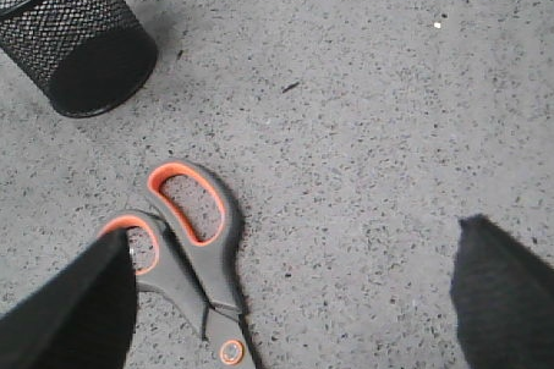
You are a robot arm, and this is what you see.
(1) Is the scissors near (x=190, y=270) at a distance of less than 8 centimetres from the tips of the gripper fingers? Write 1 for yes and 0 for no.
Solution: 0
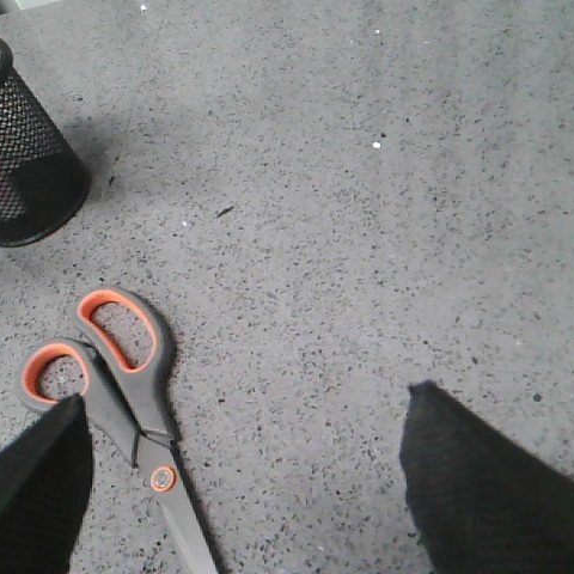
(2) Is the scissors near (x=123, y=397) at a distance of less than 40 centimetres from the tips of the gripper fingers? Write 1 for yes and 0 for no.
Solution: 1
